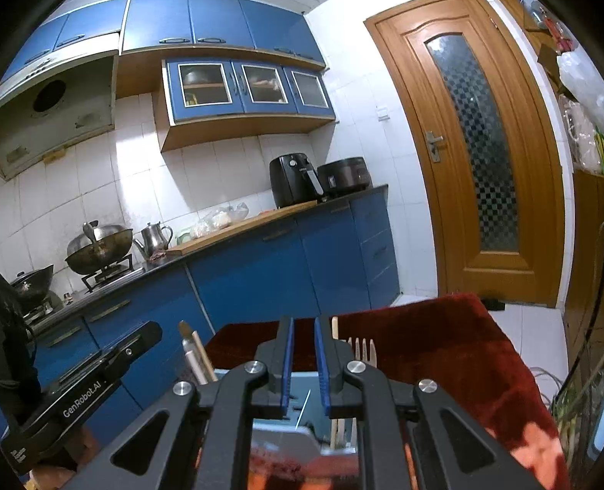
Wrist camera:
- Is the spot at (391, 86) less than 90in away from where the picture was taken? Write 1 for yes and 0 for no.
- 1
- For this image, determine the depth of the spot at (424, 214). I need it in inches.
- 50.6in
- Tell me the distance from the camera to the spot at (354, 461). I need it in inches.
- 5.0in
- Which is the far one, the spot at (486, 287) or the spot at (149, 226)?
- the spot at (486, 287)
- Quick one: depth of the spot at (103, 233)? I need it in inches.
- 22.9in
- Estimate the distance between the camera and the spot at (324, 256). I need it in inches.
- 41.6in
